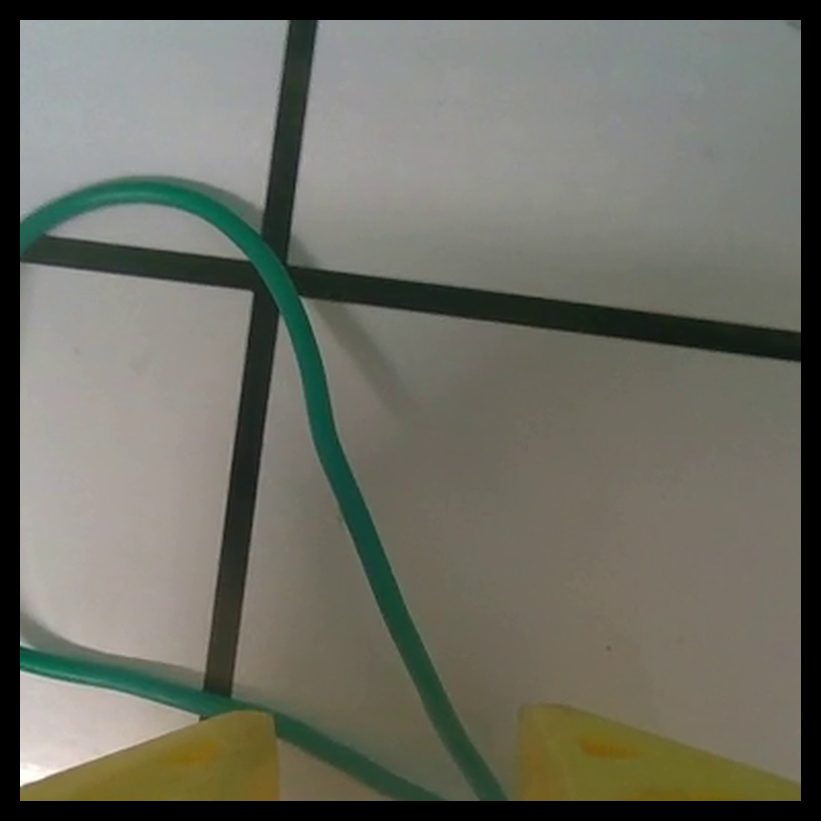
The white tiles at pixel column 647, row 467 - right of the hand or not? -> yes
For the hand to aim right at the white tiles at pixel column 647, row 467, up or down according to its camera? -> Up, in the camera frame.
